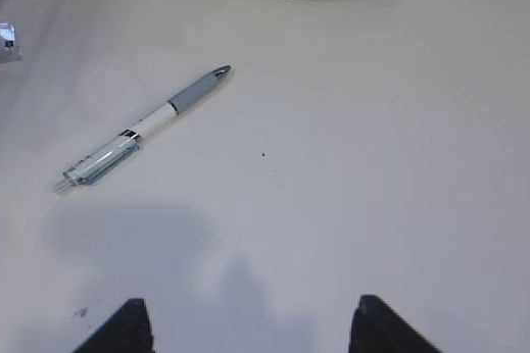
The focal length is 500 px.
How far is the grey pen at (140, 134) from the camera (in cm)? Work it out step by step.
Actual size ~ 13.9 cm
Endpoints: (56, 192), (225, 77)
Apparent size = sqrt((225 - 56)**2 + (192 - 77)**2) = 204 px
Depth = focal length * actual size / apparent size = 500 * 13.9 / 204 = 34.1 cm
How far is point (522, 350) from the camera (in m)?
0.303
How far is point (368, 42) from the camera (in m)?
0.389
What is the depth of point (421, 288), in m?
0.313
